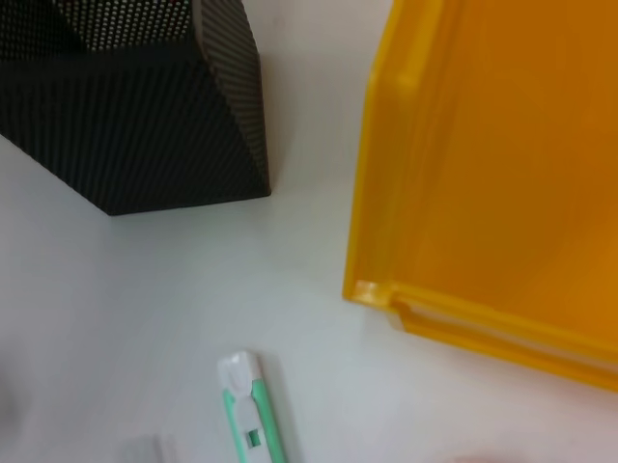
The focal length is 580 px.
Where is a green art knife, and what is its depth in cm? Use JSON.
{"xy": [253, 416], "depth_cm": 20.8}
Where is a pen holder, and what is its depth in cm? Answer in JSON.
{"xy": [136, 116], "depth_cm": 18.3}
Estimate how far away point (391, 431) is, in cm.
21.6
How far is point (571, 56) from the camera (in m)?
0.253
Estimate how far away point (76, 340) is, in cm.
23.9
